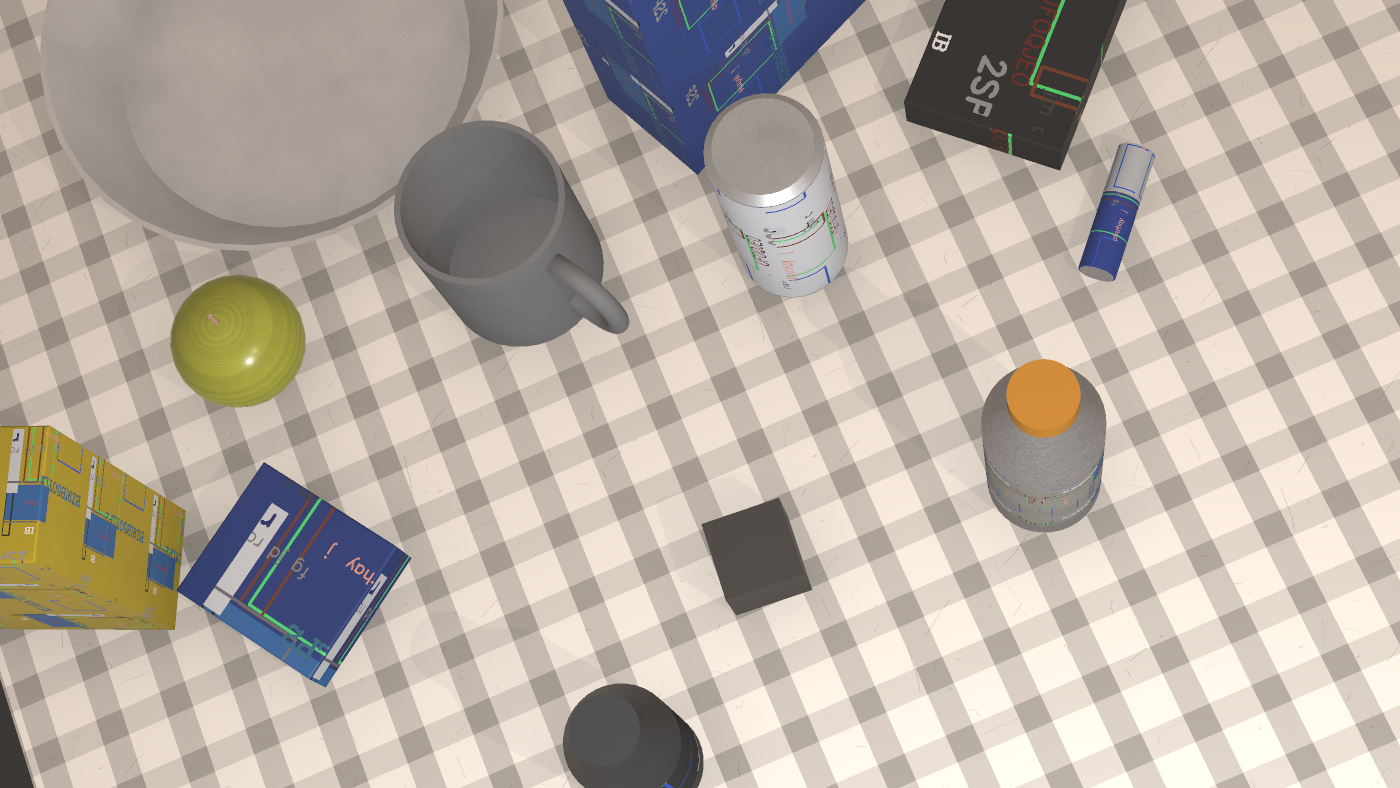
**Question:** What's the distance to the mug at pixel 493,226 from the camera position? [cm] Return JSON.
**Answer:** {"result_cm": 114.8}

**Question:** Please give distance of the box at pixel 294,574 from the can at pixel 777,193. [cm] Return JSON.
**Answer:** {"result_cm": 29.9}

**Question:** Which would the camera see as farther away: point 239,1 or the can at pixel 777,193? Return JSON.
**Answer:** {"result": "point 239,1"}

**Question:** How much distance lies between the mug at pixel 493,226 and the bottle at pixel 630,741, point to point? [cm] Return JSON.
**Answer:** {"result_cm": 30.9}

**Question:** What's the depth of the box at pixel 294,574 in this frame? [cm] Return JSON.
**Answer:** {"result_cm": 108.9}

